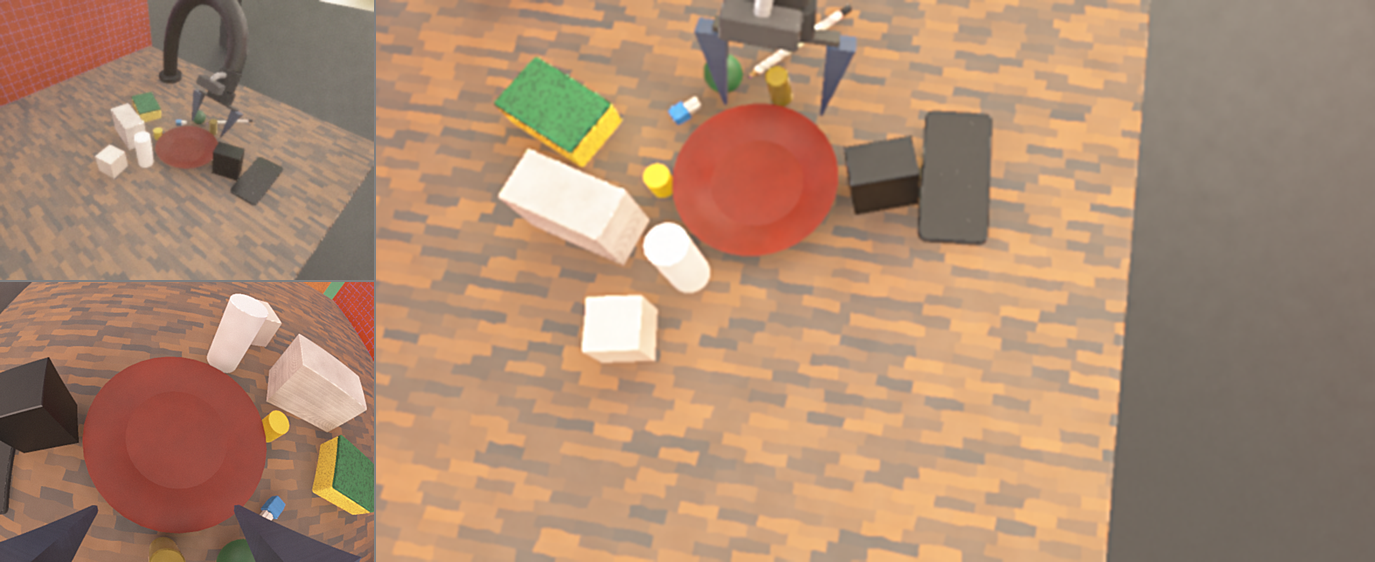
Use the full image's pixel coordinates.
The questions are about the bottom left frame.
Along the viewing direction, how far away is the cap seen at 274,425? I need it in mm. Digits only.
179
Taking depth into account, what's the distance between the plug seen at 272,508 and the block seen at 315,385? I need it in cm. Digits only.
13.3
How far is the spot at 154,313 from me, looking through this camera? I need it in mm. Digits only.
255
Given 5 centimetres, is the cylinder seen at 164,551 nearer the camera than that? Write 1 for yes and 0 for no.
0
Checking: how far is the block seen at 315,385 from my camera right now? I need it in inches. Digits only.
6.7
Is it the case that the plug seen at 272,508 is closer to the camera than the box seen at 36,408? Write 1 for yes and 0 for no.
0
